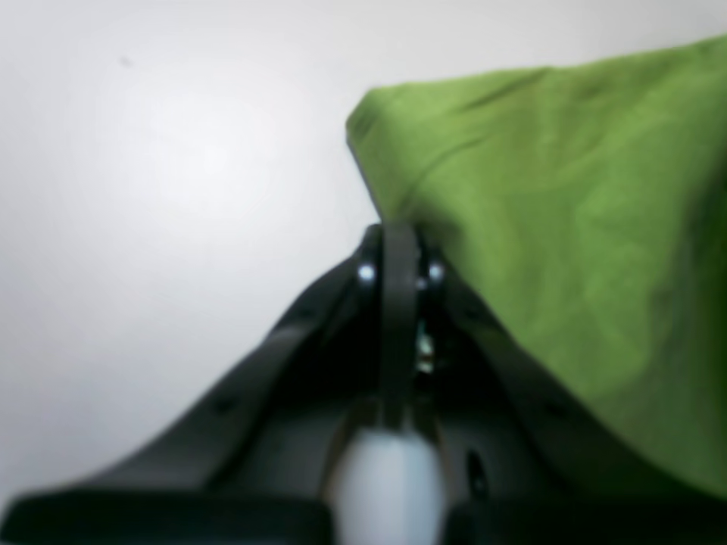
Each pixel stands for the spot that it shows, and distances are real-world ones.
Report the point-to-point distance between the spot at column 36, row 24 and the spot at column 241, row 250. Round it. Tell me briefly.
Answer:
Approximately 9 cm.
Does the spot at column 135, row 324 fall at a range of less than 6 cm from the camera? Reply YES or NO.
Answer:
NO
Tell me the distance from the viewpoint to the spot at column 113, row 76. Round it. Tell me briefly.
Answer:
13 cm from the camera.
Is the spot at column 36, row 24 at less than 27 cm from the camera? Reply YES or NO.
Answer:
YES
